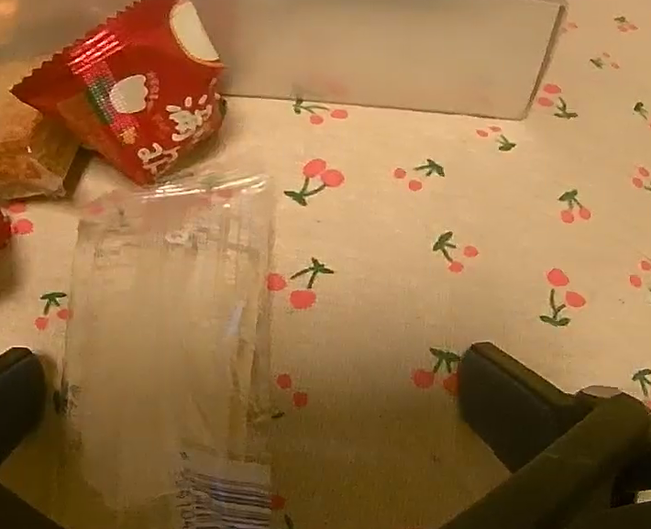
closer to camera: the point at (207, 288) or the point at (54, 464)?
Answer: The point at (54, 464).
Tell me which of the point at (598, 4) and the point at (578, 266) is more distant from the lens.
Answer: The point at (598, 4).
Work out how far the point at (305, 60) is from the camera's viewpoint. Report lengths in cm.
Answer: Around 19.9 centimetres.
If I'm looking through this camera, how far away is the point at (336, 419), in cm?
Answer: Around 15.2 centimetres.
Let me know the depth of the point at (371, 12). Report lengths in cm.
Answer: Around 18.4 centimetres.
